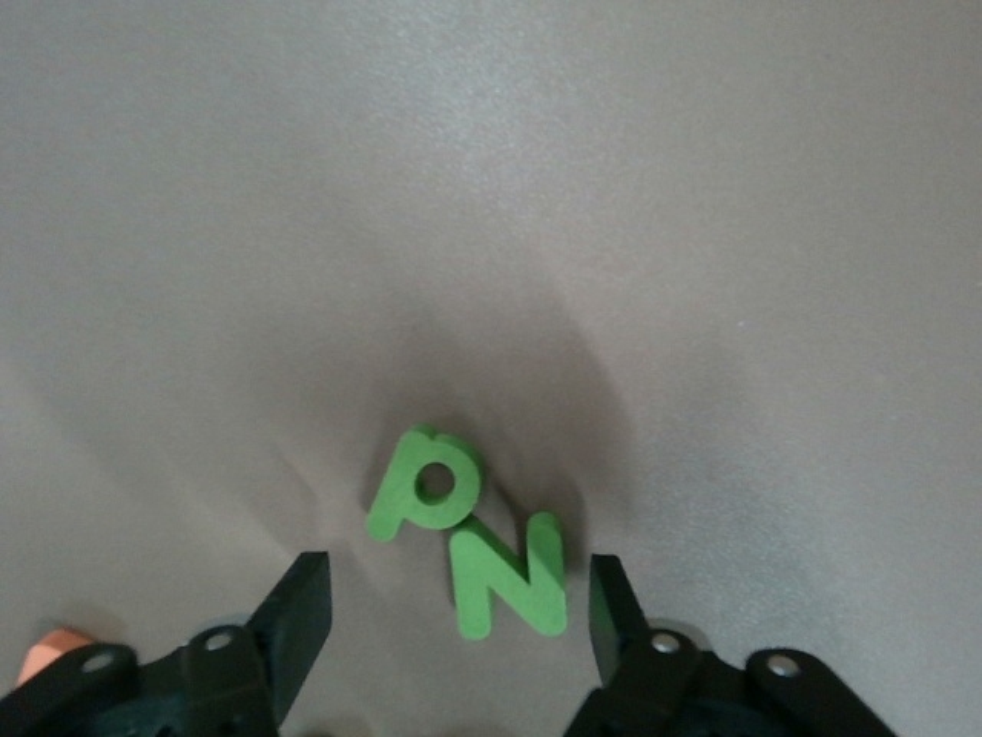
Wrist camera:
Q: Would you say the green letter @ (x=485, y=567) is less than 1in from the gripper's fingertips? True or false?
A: true
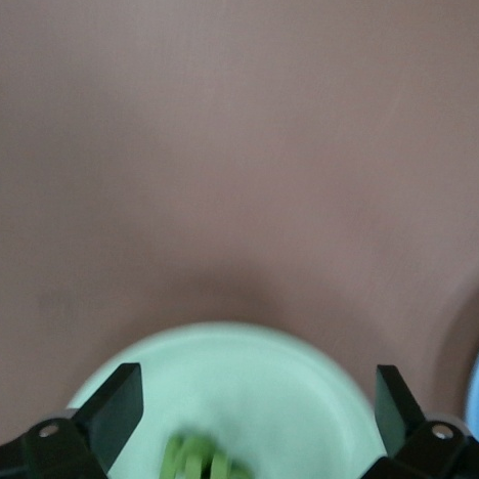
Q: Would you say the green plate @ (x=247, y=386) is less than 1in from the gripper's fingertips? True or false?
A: false
